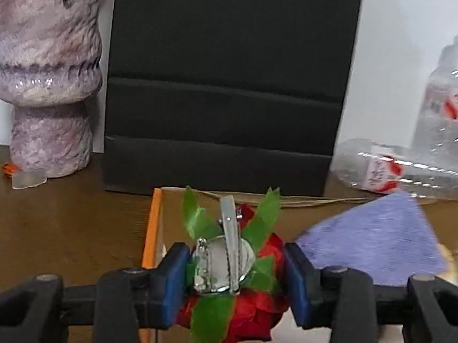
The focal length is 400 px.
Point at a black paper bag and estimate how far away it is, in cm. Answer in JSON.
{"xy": [235, 53], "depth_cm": 40.5}
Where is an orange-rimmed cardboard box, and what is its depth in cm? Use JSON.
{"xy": [154, 225], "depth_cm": 26.3}
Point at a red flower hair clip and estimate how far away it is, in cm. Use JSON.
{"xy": [240, 278], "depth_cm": 13.1}
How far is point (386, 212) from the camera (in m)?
0.317
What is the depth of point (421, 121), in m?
0.564
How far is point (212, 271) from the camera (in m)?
0.132
